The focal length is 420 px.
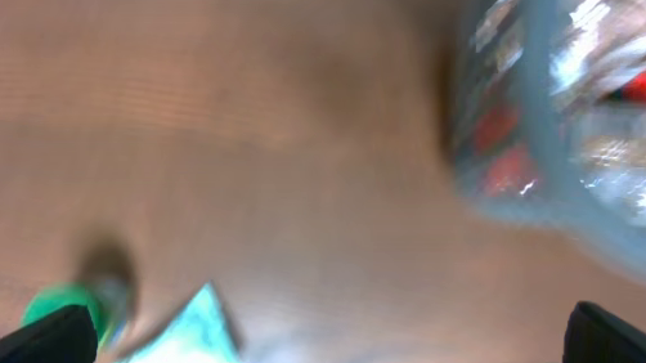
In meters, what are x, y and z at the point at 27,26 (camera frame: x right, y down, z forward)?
(-0.348, -0.183, 0.464)

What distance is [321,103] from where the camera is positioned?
17.72 inches

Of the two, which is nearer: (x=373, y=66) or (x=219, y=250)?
(x=219, y=250)

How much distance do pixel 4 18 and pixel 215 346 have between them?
0.452 m

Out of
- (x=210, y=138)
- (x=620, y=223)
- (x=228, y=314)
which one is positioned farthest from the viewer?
(x=210, y=138)

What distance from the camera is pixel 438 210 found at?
434 millimetres

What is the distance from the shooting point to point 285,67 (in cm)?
45.6

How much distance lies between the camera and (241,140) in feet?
1.457

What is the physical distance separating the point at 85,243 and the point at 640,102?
0.532 metres

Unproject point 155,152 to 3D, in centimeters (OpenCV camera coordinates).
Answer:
(-18.3, -3.1, 44.2)

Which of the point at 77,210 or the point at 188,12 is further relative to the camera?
the point at 188,12

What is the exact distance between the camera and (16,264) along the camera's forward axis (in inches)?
16.70

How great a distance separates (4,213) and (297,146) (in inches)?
13.04

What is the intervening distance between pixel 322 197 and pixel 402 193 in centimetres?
8.2

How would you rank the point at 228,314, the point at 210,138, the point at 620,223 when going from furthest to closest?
the point at 210,138 > the point at 228,314 > the point at 620,223

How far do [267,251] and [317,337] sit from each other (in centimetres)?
9.9

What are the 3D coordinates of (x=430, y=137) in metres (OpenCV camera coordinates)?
(0.111, -0.046, 0.445)

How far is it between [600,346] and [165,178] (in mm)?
421

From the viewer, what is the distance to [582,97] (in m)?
0.338

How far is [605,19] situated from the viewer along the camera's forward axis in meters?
0.348

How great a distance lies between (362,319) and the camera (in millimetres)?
418

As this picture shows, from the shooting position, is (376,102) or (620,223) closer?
(620,223)

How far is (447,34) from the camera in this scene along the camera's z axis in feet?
1.515
